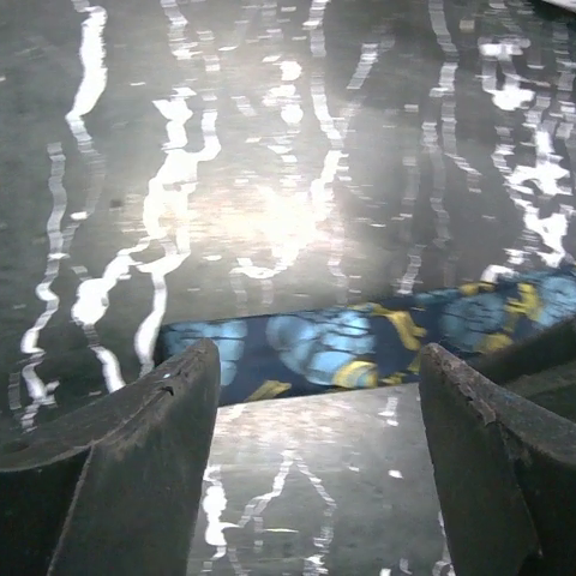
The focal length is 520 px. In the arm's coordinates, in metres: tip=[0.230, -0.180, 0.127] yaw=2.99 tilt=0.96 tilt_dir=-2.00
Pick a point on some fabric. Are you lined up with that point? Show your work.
Fabric: at (336, 348)
Where the gripper would land if lowered vertically: (240, 335)
Gap right in the image ≈ 0.047 m
Gap up in the image ≈ -0.007 m
Image right, in the arm's axes = (cos(yaw), sin(yaw)) = (cos(2.99), sin(2.99)) = (-0.989, 0.151)
Image up, in the arm's axes = (-sin(yaw), cos(yaw)) = (-0.151, -0.989)
Move = gap right × image right + gap up × image up = 0.047 × (-0.989, 0.151) + (-0.007) × (-0.151, -0.989) = (-0.045, 0.014) m
Target = tip + move = (0.230, -0.180) + (-0.045, 0.014) = (0.185, -0.166) m
Length of the move = √((-0.045)² + 0.014²) = 0.047 m
Lined up (within 0.02 m)? 0.047 ≥ 0.02, so no
